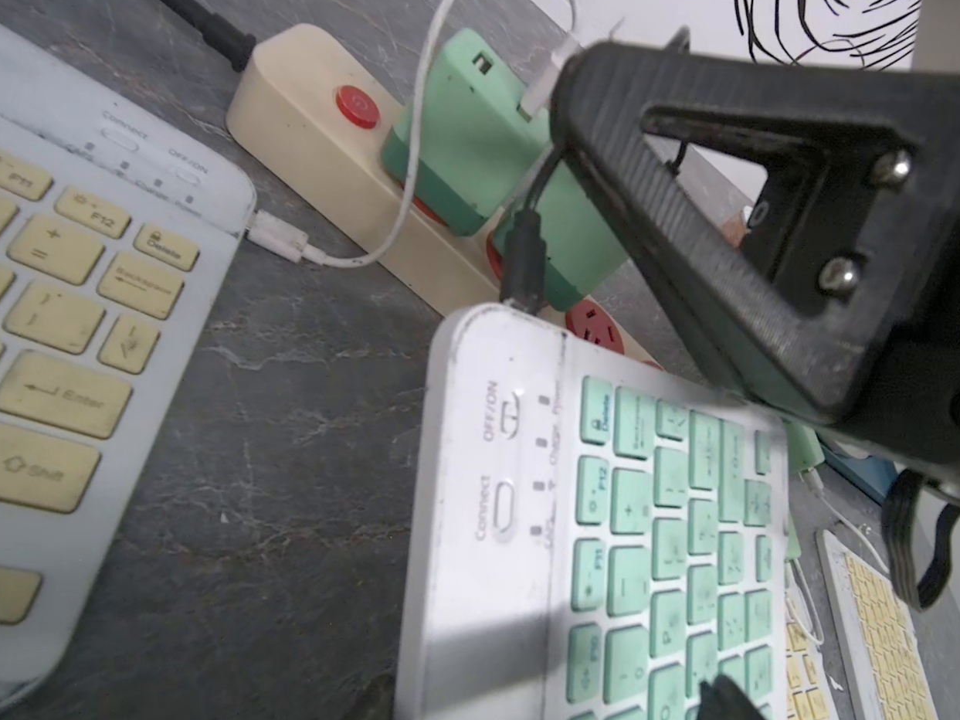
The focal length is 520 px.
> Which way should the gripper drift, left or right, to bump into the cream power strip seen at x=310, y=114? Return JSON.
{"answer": "left"}
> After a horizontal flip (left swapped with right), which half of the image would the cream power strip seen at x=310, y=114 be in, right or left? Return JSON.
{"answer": "right"}
